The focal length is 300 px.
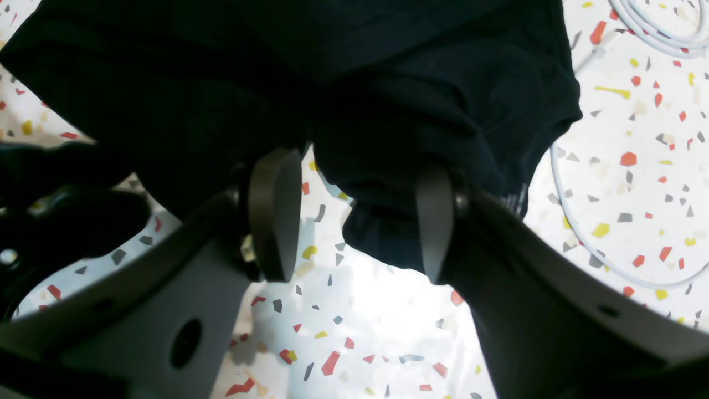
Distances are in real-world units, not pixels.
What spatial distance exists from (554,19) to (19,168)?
0.40 metres

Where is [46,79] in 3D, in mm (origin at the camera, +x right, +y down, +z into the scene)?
(-235, -91, 226)

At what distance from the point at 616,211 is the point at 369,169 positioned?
20.2 cm

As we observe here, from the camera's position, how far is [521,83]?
8.14 inches

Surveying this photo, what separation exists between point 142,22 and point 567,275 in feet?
0.97

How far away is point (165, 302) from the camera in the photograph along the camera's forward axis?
0.06 m

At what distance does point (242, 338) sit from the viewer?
234mm

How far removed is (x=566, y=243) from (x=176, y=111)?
311 mm

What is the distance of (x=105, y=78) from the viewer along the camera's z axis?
22.7 centimetres

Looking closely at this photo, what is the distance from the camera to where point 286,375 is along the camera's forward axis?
234mm

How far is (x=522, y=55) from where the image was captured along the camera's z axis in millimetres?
207

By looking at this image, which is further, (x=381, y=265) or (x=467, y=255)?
(x=381, y=265)

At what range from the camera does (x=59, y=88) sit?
22.7 cm

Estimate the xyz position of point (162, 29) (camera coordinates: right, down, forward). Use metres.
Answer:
(-0.141, -0.124, 0.219)

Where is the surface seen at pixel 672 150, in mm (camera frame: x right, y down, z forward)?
(253, -39, 238)

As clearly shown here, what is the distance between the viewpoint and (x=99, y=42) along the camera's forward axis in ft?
0.73

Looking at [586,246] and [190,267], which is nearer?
[190,267]

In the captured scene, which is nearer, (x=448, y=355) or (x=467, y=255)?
(x=467, y=255)

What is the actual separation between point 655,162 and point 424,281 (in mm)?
207

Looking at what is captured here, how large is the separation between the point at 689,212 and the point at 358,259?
0.27m

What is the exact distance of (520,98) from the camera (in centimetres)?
20.8
